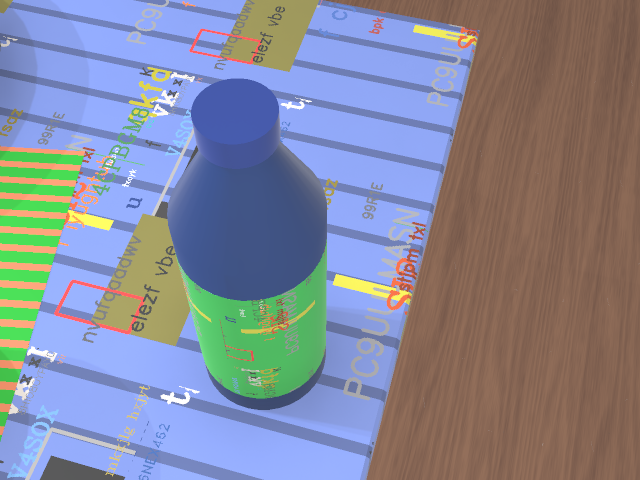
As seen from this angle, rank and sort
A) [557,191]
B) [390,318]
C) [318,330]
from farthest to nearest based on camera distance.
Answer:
[557,191] → [390,318] → [318,330]

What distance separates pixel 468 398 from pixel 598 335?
0.829 ft

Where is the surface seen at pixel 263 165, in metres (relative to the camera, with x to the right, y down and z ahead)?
(-0.020, -0.026, 0.299)

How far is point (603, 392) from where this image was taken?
135.8 cm

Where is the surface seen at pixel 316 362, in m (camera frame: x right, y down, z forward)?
(-0.002, 0.060, 0.417)

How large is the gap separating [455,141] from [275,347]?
1.324 meters

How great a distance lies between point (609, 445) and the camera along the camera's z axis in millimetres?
1310

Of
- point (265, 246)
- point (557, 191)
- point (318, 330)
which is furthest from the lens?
point (557, 191)

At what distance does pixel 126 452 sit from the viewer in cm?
41.7

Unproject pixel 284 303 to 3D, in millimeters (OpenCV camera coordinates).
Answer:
(-14, 26, 344)

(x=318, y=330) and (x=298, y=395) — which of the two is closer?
(x=318, y=330)

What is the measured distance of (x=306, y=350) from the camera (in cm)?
39.3

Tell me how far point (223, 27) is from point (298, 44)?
0.177 ft

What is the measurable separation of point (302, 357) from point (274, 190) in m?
0.115

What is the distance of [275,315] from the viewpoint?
349mm

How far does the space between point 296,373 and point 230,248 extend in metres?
0.111

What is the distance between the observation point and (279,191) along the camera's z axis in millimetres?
308

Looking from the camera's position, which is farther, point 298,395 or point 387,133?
point 387,133

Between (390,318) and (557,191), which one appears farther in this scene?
(557,191)

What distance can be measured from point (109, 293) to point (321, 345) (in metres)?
0.130

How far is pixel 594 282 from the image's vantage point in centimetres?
147.0

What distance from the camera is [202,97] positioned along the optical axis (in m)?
0.293

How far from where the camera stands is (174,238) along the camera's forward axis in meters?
0.328
